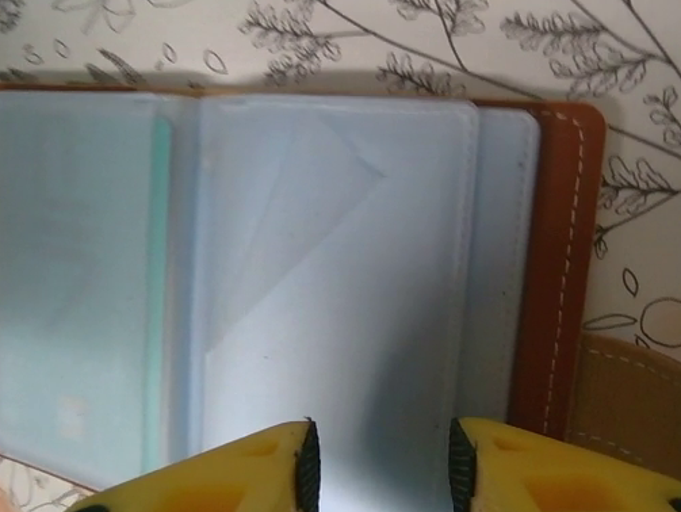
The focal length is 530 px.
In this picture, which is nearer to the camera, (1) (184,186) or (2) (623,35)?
(2) (623,35)

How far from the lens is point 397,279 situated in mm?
99

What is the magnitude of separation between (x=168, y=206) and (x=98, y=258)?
0.078 feet

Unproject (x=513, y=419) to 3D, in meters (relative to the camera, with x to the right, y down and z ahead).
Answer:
(0.032, 0.030, 0.097)

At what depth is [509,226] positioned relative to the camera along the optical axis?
0.091 m

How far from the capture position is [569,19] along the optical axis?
0.294ft

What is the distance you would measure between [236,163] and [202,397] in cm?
5.3

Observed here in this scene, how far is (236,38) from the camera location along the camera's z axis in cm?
11.7

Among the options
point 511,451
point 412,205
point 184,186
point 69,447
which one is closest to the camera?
point 511,451

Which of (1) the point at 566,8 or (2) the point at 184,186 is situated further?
(2) the point at 184,186

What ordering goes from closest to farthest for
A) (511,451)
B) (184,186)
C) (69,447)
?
(511,451)
(184,186)
(69,447)

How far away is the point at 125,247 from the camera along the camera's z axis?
0.125 m

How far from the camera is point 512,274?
3.62 inches

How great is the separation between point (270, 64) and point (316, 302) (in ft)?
0.172

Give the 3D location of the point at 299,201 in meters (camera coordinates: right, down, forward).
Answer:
(-0.008, -0.011, 0.106)

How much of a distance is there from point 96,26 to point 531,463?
13.6cm

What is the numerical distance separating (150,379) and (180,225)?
0.037 meters

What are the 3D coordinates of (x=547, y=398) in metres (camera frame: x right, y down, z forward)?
(0.038, 0.026, 0.095)

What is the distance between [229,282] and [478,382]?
56 millimetres

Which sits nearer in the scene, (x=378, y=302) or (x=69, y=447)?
(x=378, y=302)

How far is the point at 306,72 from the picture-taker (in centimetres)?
11.1

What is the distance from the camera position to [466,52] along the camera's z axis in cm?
9.8

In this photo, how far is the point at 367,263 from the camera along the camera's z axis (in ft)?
0.332
